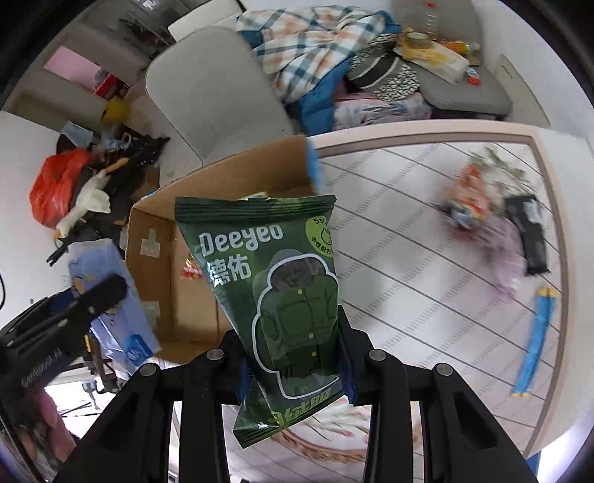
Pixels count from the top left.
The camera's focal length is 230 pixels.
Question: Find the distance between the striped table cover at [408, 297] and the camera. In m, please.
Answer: 0.267 m.

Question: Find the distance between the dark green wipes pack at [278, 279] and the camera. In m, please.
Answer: 0.086 m.

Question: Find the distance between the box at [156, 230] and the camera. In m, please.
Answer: 0.378 m.

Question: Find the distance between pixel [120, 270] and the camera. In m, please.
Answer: 0.143 m.

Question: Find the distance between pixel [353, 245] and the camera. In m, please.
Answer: 0.300 m.

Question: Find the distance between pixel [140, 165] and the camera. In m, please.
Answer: 1.447 m.

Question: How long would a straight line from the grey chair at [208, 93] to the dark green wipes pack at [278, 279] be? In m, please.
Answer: 0.738 m.

